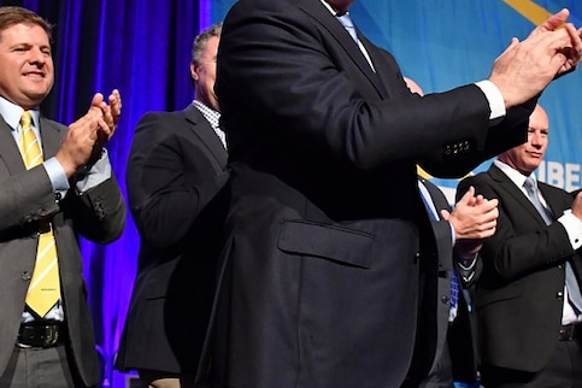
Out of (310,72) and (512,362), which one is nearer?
(310,72)

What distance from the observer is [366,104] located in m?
1.13

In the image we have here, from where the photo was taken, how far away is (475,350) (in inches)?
101

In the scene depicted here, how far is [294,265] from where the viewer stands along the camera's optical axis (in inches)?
43.2

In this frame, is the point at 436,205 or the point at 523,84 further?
the point at 436,205

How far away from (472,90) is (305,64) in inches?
10.4

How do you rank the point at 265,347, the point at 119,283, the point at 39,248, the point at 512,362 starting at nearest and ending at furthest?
1. the point at 265,347
2. the point at 39,248
3. the point at 512,362
4. the point at 119,283

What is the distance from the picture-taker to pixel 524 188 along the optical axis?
2.95m

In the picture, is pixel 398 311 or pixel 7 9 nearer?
pixel 398 311

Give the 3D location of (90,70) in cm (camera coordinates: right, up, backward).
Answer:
(-112, 70, -440)

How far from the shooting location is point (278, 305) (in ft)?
3.56

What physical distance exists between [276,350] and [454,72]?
14.3 ft

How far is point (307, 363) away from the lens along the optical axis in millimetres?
1077

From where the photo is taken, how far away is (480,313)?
8.77ft

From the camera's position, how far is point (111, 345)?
161 inches

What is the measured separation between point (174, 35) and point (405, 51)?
1.52 metres

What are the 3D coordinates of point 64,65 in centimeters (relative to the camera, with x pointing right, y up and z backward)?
(-124, 71, -432)

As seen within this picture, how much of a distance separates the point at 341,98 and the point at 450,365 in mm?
1648

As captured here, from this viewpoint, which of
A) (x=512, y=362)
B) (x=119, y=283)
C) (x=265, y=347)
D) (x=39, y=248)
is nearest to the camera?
(x=265, y=347)

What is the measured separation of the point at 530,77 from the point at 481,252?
1568 mm

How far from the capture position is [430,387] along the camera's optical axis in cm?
226

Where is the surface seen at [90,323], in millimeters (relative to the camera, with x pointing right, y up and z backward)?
(-514, -334, -2065)

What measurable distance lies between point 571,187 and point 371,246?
4.55 meters
